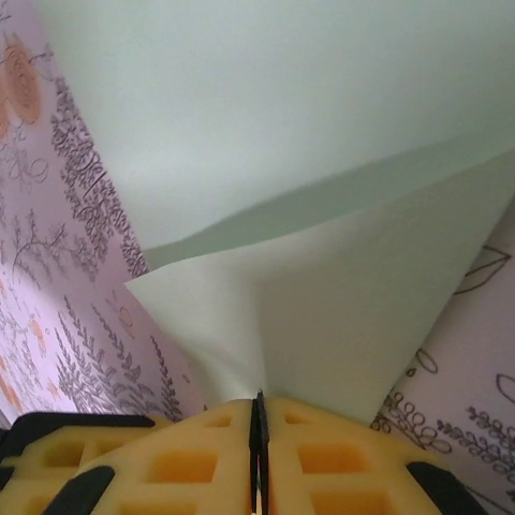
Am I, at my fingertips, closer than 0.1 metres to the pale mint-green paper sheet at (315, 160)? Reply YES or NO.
YES
